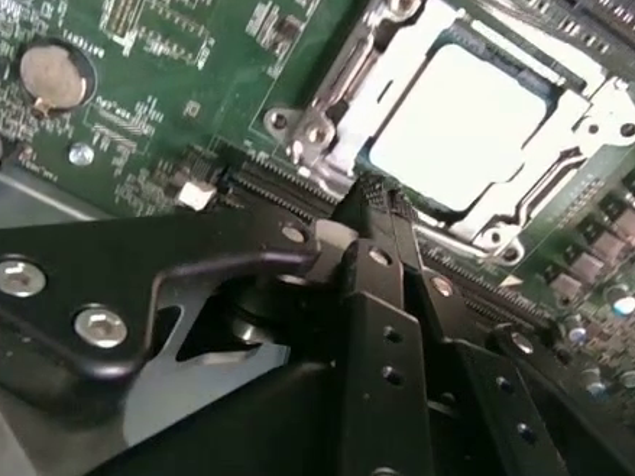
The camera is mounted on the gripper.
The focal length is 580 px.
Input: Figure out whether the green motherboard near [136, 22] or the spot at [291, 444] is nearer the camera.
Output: the spot at [291, 444]
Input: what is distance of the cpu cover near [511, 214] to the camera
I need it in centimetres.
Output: 19.2 cm
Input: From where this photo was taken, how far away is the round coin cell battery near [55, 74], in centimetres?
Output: 17.7 cm
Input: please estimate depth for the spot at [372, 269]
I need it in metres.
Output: 0.113 m
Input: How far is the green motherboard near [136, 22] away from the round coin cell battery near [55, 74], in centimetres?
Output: 3.0 cm
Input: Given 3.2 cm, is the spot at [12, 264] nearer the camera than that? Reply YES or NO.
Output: NO
